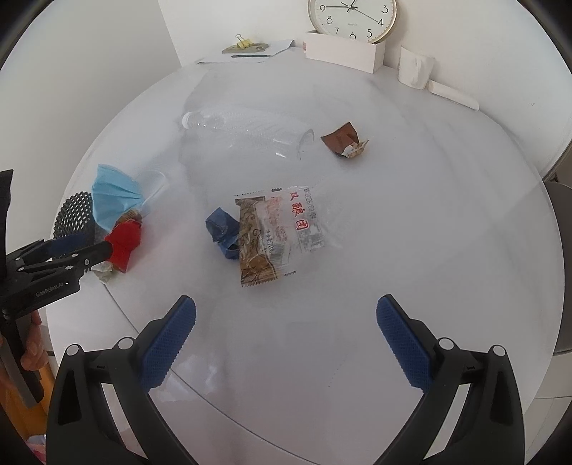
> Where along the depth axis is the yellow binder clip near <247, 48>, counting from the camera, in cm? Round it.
53 centimeters
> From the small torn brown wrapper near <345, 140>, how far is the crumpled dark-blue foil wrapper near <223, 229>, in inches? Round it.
8 inches
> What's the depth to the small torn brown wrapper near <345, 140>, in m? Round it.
0.27 meters
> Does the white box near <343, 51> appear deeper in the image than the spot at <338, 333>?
yes
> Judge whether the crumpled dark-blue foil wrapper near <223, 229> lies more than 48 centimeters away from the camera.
no
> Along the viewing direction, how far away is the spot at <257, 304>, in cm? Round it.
21 centimeters
